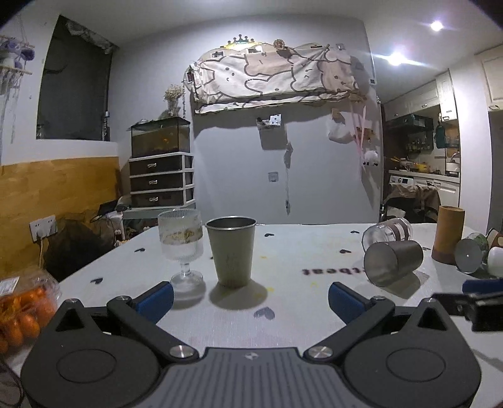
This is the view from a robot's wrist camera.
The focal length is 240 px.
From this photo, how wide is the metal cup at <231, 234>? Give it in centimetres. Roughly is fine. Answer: 6 centimetres
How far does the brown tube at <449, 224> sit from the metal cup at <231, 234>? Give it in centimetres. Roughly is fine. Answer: 45 centimetres
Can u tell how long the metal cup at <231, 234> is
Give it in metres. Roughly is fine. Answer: 0.12 metres
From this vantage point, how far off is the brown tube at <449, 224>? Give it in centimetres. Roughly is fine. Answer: 36 centimetres
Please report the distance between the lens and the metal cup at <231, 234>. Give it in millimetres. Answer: 343 millimetres
